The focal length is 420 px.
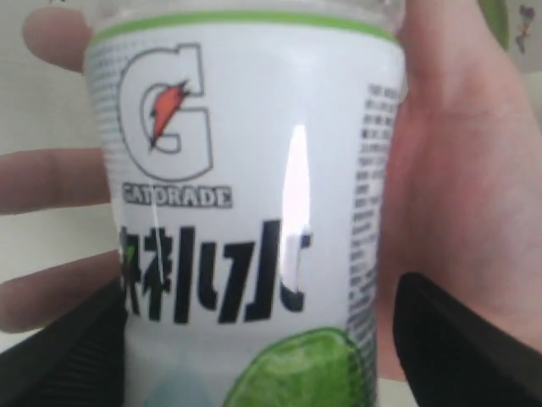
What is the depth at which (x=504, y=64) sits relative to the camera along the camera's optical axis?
106 millimetres

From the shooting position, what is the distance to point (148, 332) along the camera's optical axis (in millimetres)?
83

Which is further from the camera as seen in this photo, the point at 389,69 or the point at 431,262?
the point at 431,262

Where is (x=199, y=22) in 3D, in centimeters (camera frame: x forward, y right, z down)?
(6.9, -1.2, -2.7)

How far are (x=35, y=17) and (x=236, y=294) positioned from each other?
102 millimetres

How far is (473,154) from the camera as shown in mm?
106

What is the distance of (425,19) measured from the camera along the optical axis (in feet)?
0.349

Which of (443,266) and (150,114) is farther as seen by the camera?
(443,266)

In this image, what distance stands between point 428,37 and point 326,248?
64mm

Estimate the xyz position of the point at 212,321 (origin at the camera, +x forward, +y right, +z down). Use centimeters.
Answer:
(7.8, -1.1, 2.5)

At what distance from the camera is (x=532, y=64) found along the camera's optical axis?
16.6 centimetres

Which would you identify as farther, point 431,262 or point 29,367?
point 431,262

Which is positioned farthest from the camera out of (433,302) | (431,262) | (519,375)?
(431,262)

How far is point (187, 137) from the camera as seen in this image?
0.239 feet

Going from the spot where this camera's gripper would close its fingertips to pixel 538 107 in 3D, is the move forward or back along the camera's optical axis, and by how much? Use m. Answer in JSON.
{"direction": "forward", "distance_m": 0.048}

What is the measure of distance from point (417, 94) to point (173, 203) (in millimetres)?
77

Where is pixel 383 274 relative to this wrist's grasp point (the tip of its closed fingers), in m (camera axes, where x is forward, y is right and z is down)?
(0.018, 0.036, -0.005)

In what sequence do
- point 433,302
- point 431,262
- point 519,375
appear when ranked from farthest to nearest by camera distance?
point 431,262
point 433,302
point 519,375

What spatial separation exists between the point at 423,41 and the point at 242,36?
6.0 cm

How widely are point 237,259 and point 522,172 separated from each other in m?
0.074

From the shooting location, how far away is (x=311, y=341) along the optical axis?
8.0 centimetres

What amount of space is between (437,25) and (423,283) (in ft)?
0.214

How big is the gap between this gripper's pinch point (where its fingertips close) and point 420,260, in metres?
0.044

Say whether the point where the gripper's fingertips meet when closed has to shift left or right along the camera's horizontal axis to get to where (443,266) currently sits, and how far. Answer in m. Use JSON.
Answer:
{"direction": "right", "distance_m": 0.046}

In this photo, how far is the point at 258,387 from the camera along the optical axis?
77 millimetres

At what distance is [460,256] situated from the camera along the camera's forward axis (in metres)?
0.110

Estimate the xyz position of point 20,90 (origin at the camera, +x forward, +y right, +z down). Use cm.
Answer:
(21.3, -12.6, -4.9)
